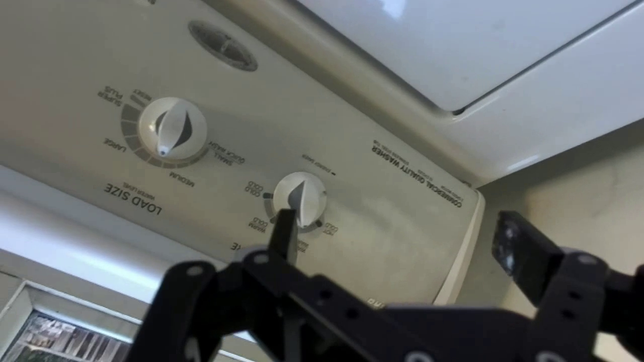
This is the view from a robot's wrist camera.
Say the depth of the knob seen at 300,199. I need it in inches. Looks like 10.0 in.
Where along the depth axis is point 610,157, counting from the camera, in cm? Around 33.6 cm.
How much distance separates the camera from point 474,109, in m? 0.295 m from the camera.
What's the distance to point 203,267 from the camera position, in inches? 4.2 in.
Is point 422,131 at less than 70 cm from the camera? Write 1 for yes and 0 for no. 1
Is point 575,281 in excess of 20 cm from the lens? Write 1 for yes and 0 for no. 0
